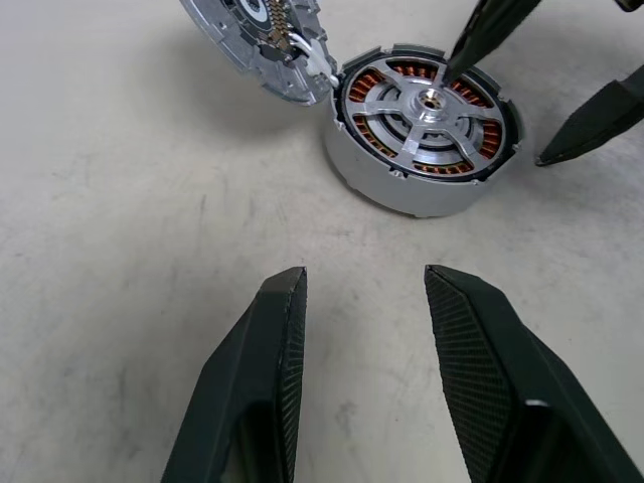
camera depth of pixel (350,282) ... 0.174 m.
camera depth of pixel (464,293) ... 0.077 m.
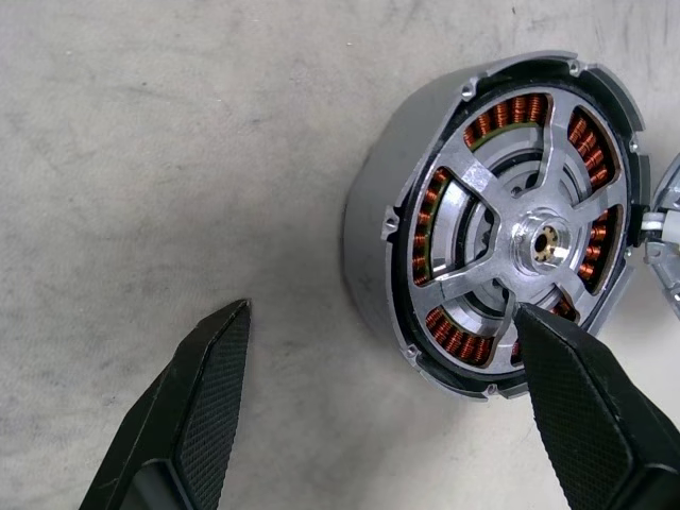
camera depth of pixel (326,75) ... 0.101 m.
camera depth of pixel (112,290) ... 0.090 m.
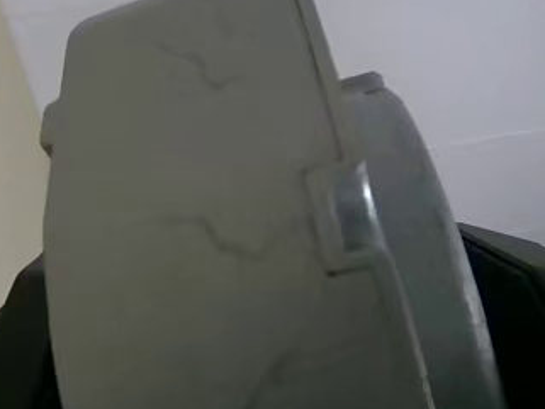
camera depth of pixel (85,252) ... 0.063 m.
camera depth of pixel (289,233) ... 0.063 m.
